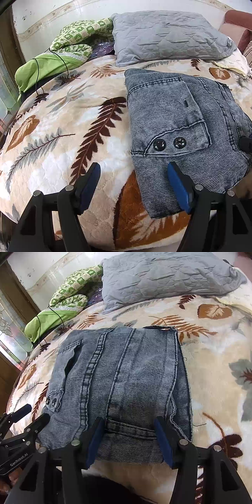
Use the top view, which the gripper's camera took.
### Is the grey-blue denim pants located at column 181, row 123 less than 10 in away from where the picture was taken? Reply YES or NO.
YES.

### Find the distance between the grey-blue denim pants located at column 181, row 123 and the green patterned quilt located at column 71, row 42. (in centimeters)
~65 cm.

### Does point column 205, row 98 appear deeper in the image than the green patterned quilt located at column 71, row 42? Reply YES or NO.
NO.

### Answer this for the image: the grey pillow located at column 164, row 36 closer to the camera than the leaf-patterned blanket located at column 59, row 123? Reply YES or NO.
NO.

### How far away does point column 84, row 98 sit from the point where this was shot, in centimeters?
~30 cm.

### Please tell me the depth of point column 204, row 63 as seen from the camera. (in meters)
~0.41 m.

